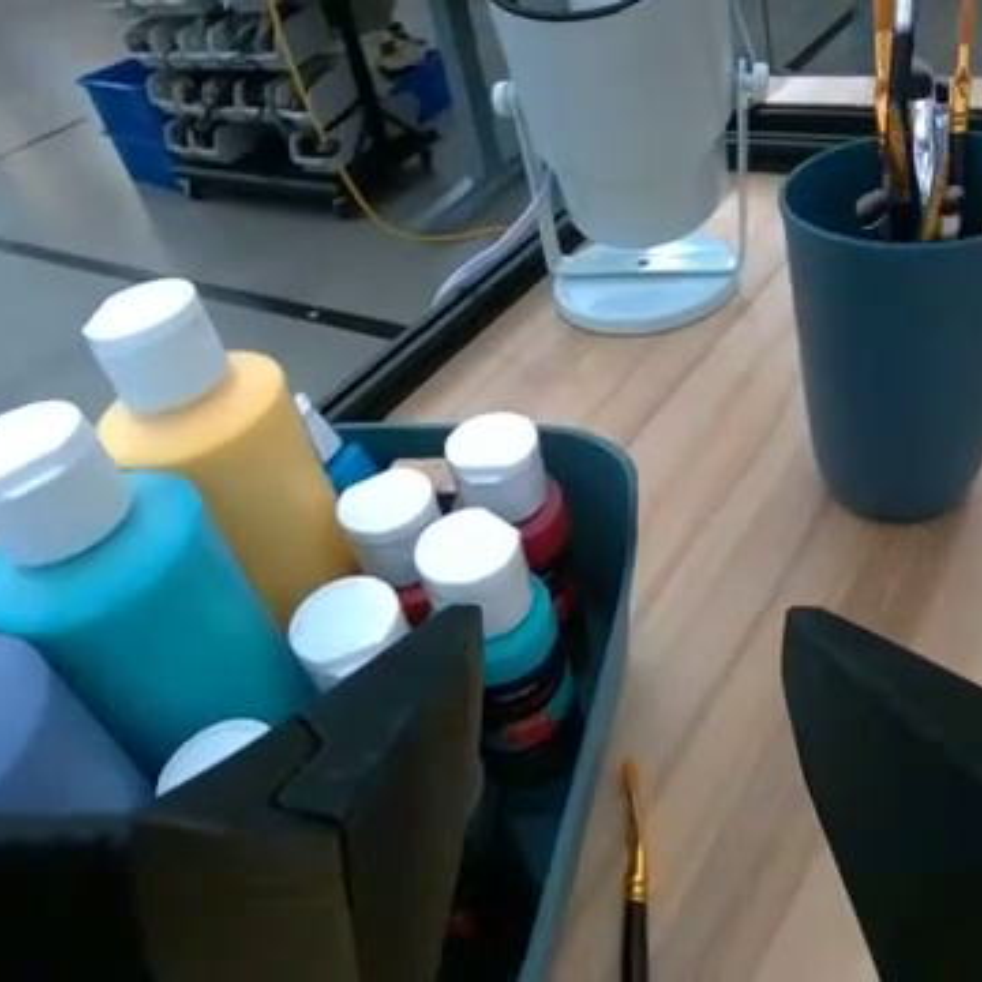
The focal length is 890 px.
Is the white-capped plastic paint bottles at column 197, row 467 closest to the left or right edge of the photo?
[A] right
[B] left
B
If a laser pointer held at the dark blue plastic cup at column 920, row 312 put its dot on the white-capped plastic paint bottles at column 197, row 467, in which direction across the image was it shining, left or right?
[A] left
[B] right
A
